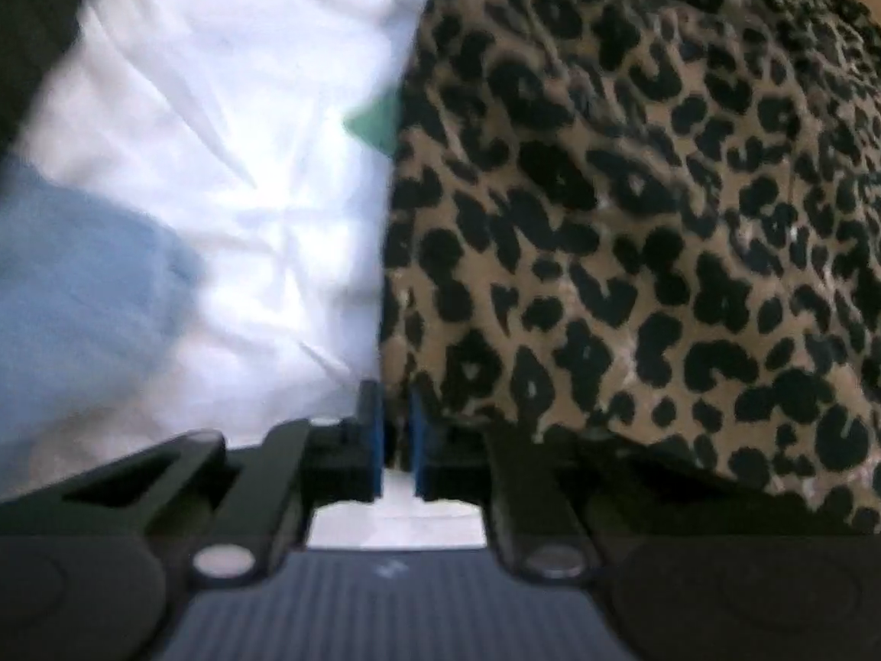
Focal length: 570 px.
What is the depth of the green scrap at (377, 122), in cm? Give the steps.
Physical span ≈ 1.9 cm
Edges: (343, 119), (398, 124)
Span in the image = √((398 - 343)² + (124 - 119)²) = 55 px
Distance = focal length × physical span / span in the image = 570 × 1.9 / 55 = 19.7 cm
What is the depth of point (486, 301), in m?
0.156
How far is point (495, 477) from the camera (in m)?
0.075
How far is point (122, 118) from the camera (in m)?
0.172
